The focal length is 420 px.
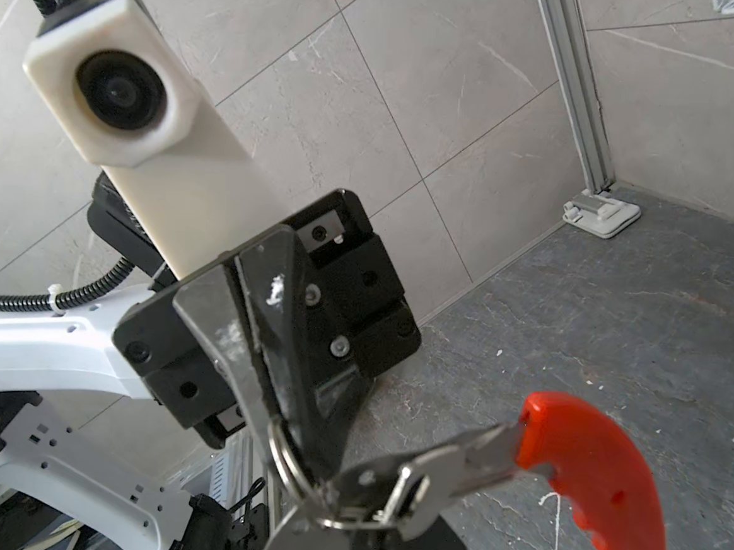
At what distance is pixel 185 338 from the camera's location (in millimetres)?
152

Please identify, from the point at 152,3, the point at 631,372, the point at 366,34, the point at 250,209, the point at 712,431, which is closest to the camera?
the point at 250,209

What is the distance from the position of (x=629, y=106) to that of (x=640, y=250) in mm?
214

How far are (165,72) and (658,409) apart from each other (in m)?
0.49

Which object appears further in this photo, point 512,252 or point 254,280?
point 512,252

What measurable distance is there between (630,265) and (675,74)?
23.0 centimetres

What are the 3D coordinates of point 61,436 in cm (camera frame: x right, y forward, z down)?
(-28.5, 39.7, 14.3)

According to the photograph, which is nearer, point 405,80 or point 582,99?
point 405,80

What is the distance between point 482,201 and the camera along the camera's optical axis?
29.78 inches

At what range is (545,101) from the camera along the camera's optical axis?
0.72 metres

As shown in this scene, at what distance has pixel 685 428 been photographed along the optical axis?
389mm

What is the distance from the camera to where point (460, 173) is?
72.9 centimetres

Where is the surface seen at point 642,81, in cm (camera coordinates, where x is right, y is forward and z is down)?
(38.4, 59.8, -25.0)

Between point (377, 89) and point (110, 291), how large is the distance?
0.49 meters

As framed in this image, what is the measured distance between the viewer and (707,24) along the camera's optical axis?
0.48m

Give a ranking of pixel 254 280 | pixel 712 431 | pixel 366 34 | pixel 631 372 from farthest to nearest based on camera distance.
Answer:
pixel 366 34
pixel 631 372
pixel 712 431
pixel 254 280

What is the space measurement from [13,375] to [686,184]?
793 millimetres

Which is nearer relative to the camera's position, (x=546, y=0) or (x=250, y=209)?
(x=250, y=209)

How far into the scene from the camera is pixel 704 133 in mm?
542

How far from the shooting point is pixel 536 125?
2.387 ft

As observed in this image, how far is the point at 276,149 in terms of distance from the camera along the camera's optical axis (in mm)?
654

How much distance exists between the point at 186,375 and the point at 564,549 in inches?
15.09

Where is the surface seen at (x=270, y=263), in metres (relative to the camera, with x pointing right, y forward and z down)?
(-0.030, 0.136, -0.003)
